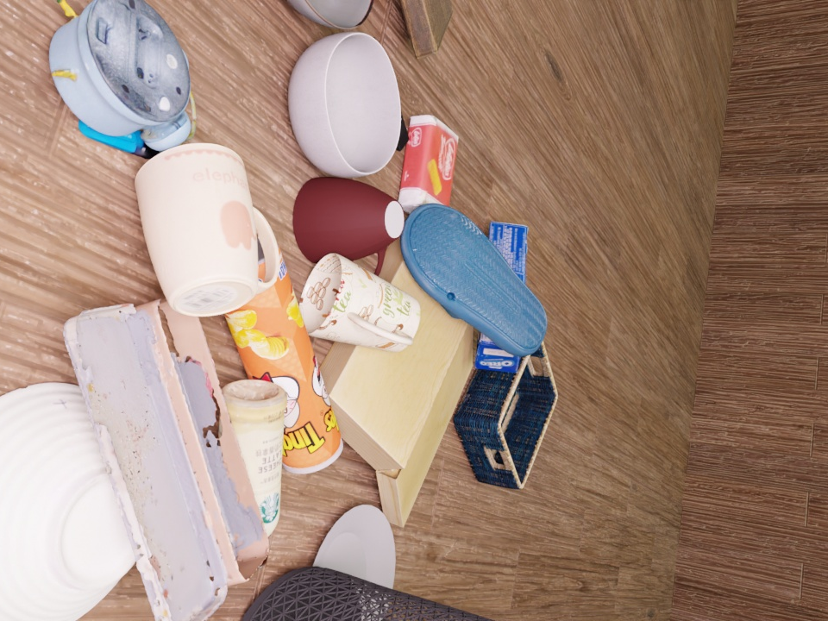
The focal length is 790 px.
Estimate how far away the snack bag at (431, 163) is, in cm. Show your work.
Opposite edges: (424, 114), (411, 211)
Real size across the view ≈ 11.7 cm
Size in pixels = √((424 - 411)² + (211 - 114)²) = 98 px
Depth = focal length · real size / size in pixels = 790 · 11.7 / 98 = 94.3 cm
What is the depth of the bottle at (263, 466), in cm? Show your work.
Opposite edges: (229, 383), (271, 533)
Real size across the view ≈ 13.3 cm
Size in pixels = √((271 - 229)² + (533 - 383)²) = 156 px
Depth = focal length · real size / size in pixels = 790 · 13.3 / 156 = 67.4 cm
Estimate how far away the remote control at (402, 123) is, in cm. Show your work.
Opposite edges: (385, 51), (397, 151)
Real size across the view ≈ 11.2 cm
Size in pixels = √((397 - 385)² + (151 - 51)²) = 101 px
Depth = focal length · real size / size in pixels = 790 · 11.2 / 101 = 87.6 cm
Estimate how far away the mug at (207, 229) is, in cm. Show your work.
Opposite edges: (183, 145), (219, 315)
Real size across the view ≈ 12.9 cm
Size in pixels = √((219 - 183)² + (315 - 145)²) = 174 px
Depth = focal length · real size / size in pixels = 790 · 12.9 / 174 = 58.6 cm
